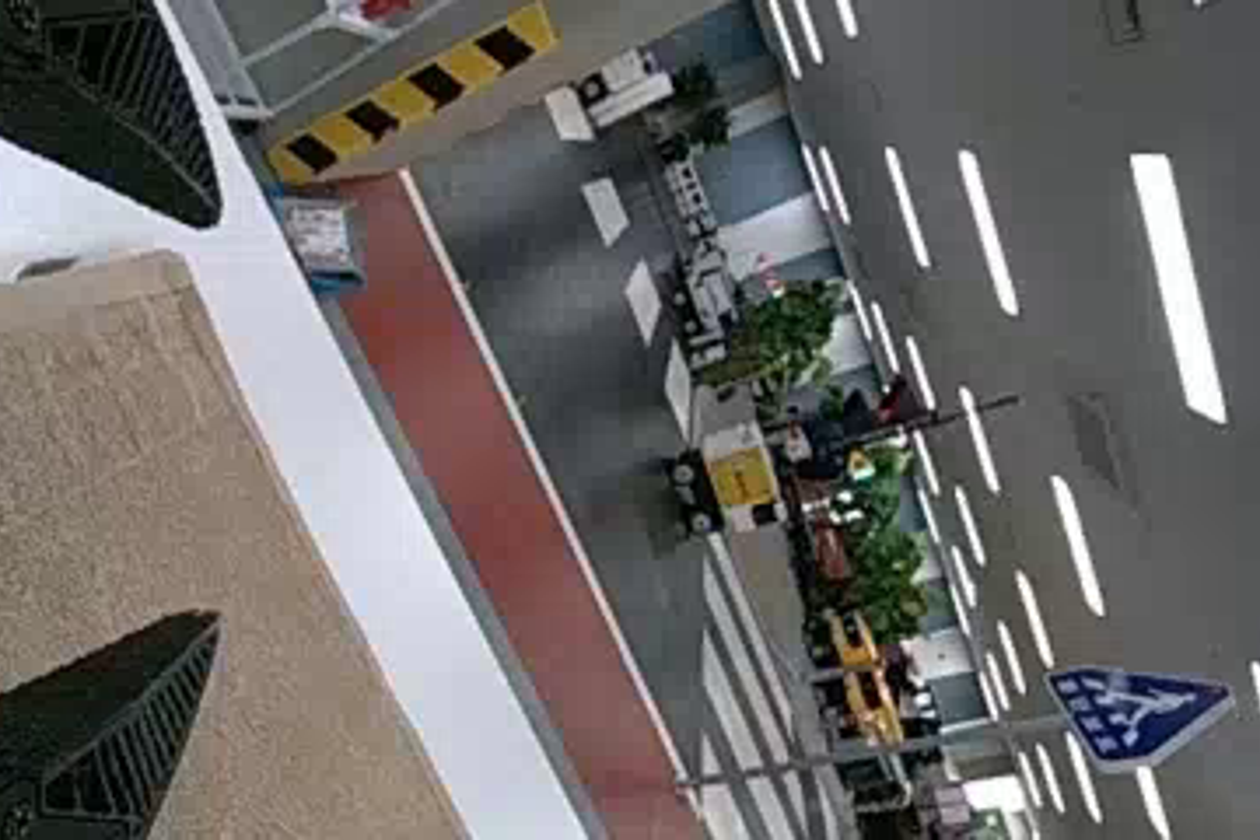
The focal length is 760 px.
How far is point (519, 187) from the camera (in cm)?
447.1
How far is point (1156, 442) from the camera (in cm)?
407.0
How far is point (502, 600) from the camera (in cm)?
237.0
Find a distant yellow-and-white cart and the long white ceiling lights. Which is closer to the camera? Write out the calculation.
Distant yellow-and-white cart: at (740, 477), depth ≈ 531.0 cm
Long white ceiling lights: at (1177, 278), depth ≈ 323.7 cm
Depths: 323.7 < 531.0
Closer to the camera: long white ceiling lights
